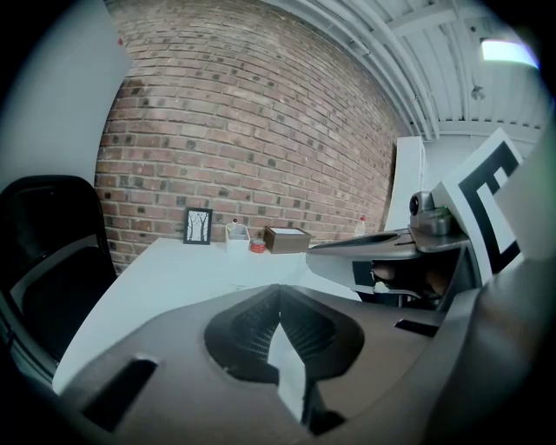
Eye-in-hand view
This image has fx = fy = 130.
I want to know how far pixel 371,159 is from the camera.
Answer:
92.1 cm
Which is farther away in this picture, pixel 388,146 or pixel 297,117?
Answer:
pixel 388,146
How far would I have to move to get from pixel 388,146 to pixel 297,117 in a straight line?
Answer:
118.0 cm
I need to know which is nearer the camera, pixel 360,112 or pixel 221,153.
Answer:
pixel 221,153
